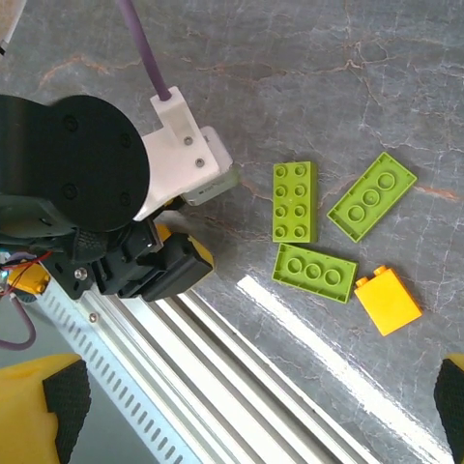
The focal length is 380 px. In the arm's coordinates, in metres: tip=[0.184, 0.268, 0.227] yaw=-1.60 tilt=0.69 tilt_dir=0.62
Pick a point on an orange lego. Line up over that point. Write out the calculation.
Orange lego: pixel (392, 308)
Spot straight below the gripper: (384, 296)
Gap right in the picture ≈ 0.005 m
Gap up in the picture ≈ -0.009 m
Picture right, in the arm's axes = (cos(yaw), sin(yaw)) = (cos(-1.60), sin(-1.60)) = (-0.029, -1.000)
Picture up, in the arm's axes = (-sin(yaw), cos(yaw)) = (1.000, -0.029)
Move = gap right × picture right + gap up × picture up = 0.005 × (-0.029, -1.000) + (-0.009) × (1.000, -0.029) = (-0.009, -0.005) m
Target = tip + move = (0.184, 0.268) + (-0.009, -0.005) = (0.175, 0.263) m
Distance to move = √((-0.009)² + (-0.005)²) = 0.010 m
Lined up before the move (within 0.02 m)? 0.010 < 0.02, so yes
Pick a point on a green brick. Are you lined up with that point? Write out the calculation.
Green brick: pixel (386, 181)
Spot straight below the gripper: (384, 296)
Gap right in the picture ≈ 0.003 m
Gap up in the picture ≈ 0.084 m
Picture right, in the arm's axes = (cos(yaw), sin(yaw)) = (cos(-1.60), sin(-1.60)) = (-0.029, -1.000)
Picture up, in the arm's axes = (-sin(yaw), cos(yaw)) = (1.000, -0.029)
Move = gap right × picture right + gap up × picture up = 0.003 × (-0.029, -1.000) + 0.084 × (1.000, -0.029) = (0.084, -0.005) m
Target = tip + move = (0.184, 0.268) + (0.084, -0.005) = (0.268, 0.263) m
Distance to move = √(0.084² + (-0.005)²) = 0.084 m
Lined up (within 0.02 m)? 0.084 ≥ 0.02, so no
